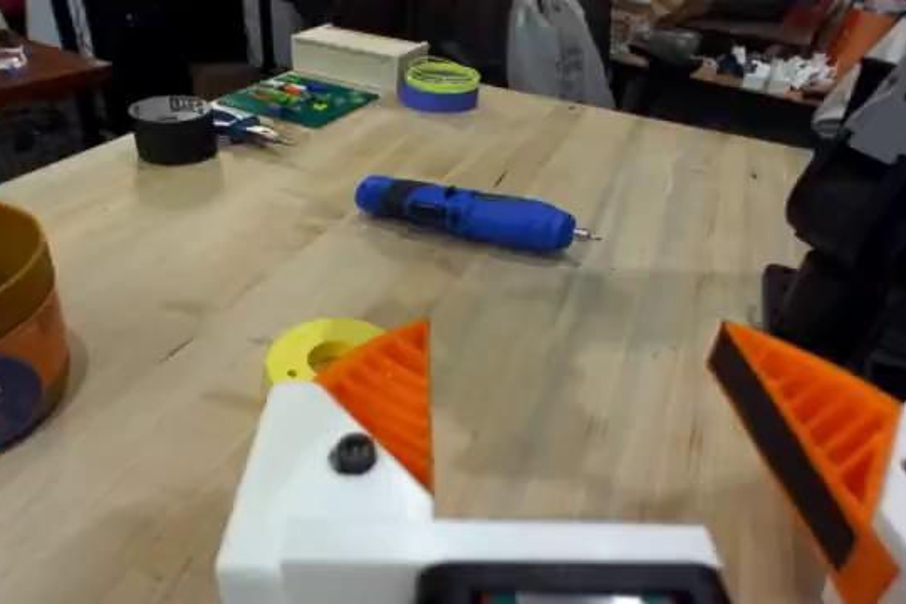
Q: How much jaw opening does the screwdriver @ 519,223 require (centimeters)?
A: approximately 4 cm
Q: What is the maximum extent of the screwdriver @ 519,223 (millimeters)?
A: approximately 234 mm
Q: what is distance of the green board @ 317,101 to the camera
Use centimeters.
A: approximately 86 cm
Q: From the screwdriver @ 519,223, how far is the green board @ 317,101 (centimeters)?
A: approximately 45 cm
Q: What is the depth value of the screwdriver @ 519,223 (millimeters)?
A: approximately 541 mm
